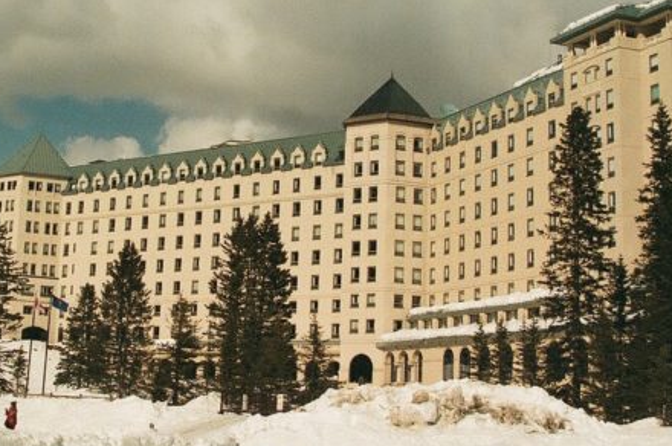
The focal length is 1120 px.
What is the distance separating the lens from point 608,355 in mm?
74554

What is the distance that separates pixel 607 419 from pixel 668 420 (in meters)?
6.54

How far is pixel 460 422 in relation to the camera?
64.8 m

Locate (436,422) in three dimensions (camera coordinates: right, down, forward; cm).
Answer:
(556, 1118, 6552)

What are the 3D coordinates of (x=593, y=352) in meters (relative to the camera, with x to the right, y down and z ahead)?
(17.14, 8.50, 77.96)

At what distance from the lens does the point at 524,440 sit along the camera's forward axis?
5762cm

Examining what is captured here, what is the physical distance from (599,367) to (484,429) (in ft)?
53.3

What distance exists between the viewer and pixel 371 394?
7108cm

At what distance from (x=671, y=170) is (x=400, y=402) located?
25572 mm

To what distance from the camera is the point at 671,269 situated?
73.0 metres

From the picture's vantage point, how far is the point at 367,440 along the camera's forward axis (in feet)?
198

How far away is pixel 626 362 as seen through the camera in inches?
2828

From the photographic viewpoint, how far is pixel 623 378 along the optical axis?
7211 cm

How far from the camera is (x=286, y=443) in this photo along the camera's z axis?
60091 millimetres

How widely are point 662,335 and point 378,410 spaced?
1811 centimetres

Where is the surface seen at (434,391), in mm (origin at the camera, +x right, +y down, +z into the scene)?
(5644, 9737, 67302)

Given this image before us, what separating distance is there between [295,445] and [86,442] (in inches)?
439
